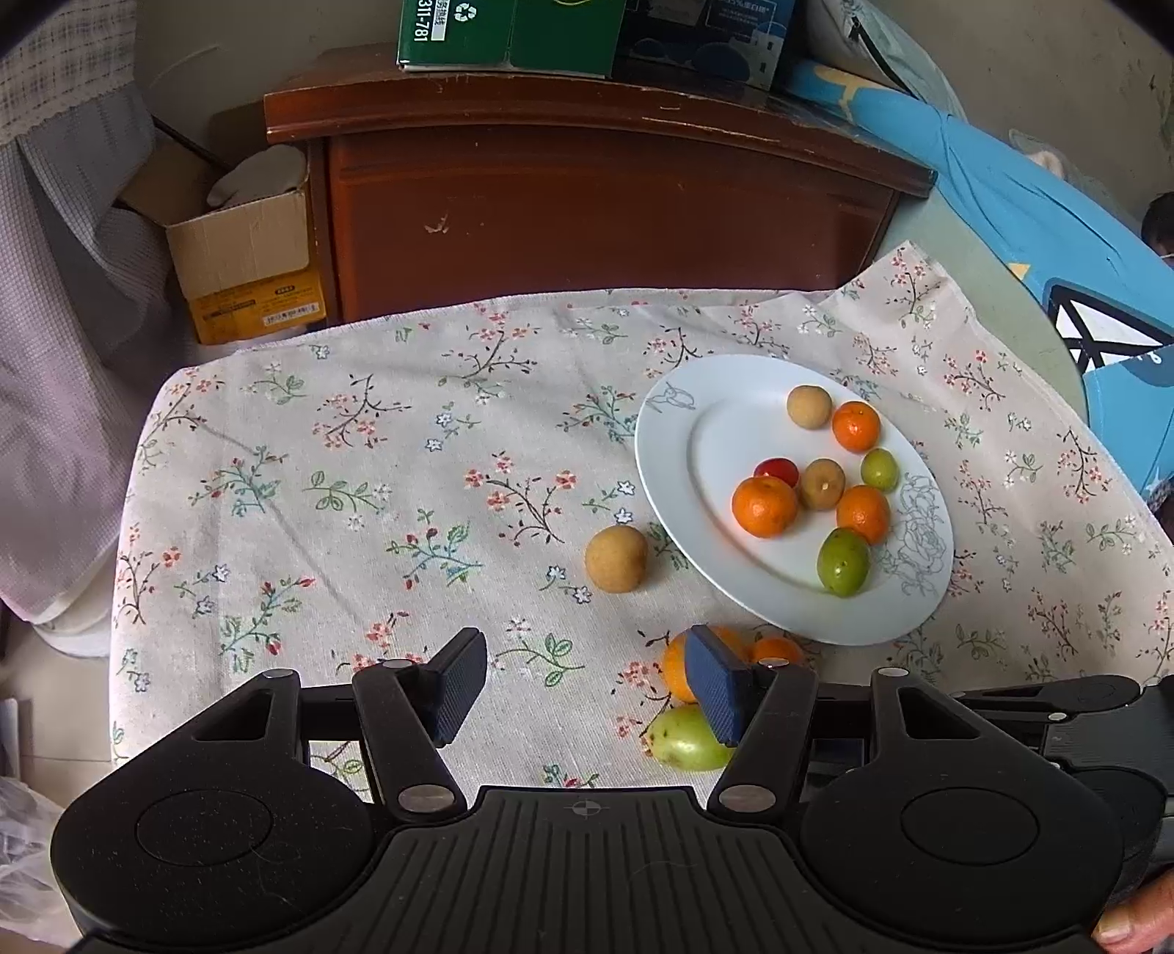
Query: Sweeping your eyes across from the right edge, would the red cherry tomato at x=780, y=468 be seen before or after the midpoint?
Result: before
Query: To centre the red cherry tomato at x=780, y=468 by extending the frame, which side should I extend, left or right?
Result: right
